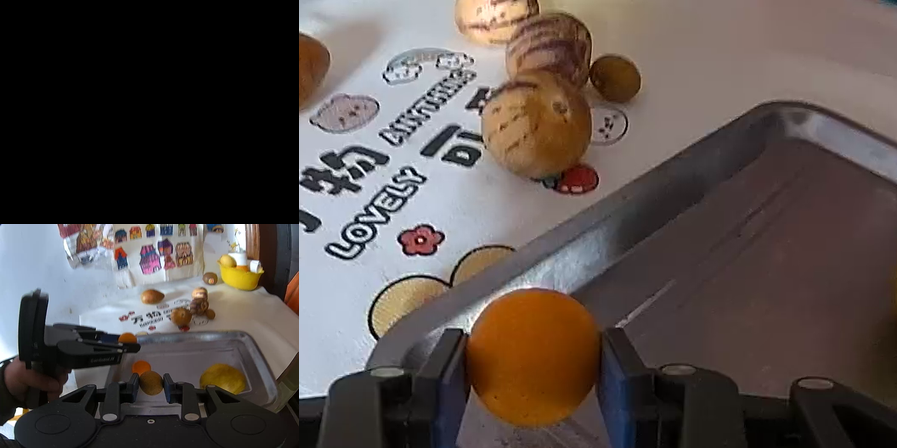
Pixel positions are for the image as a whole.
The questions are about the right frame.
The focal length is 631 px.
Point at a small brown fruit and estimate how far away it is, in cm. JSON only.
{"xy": [616, 78], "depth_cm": 34.7}
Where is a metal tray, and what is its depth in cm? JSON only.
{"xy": [798, 148], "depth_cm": 33.0}
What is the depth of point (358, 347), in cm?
21.1
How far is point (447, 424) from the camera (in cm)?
11.2
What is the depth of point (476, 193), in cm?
28.4
